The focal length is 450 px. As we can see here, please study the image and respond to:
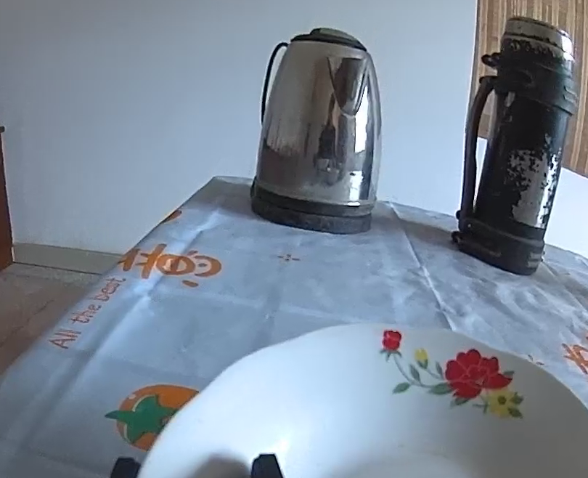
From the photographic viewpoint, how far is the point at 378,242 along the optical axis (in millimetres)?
528

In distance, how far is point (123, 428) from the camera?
0.19 metres

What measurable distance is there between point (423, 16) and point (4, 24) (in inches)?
73.90

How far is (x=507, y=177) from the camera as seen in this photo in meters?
0.52

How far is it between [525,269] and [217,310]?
0.42 meters

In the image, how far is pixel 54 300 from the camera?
179.3 cm

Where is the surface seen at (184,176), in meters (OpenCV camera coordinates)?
(-0.462, -0.285, 1.897)

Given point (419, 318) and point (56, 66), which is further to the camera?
point (56, 66)

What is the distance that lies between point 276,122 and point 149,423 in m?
0.41

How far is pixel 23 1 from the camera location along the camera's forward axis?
1.65 m

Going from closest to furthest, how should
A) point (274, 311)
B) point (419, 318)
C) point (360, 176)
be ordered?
point (274, 311) → point (419, 318) → point (360, 176)

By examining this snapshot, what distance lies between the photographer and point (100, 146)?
1.88 m

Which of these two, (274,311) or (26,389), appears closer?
(26,389)

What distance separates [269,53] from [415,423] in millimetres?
1754

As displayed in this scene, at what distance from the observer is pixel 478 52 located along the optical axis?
163.1 centimetres

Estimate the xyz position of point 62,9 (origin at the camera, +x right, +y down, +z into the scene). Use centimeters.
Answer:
(-95.2, -114.0, 166.9)

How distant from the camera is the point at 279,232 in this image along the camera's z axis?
50.6cm

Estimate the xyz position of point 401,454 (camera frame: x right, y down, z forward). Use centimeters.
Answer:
(4.2, 7.5, 14.5)

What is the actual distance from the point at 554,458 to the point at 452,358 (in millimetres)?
59

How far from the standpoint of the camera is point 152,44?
171.3 cm

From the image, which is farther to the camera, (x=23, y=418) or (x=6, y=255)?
(x=6, y=255)

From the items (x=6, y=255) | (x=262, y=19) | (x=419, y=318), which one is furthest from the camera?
(x=6, y=255)

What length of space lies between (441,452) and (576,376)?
256 millimetres
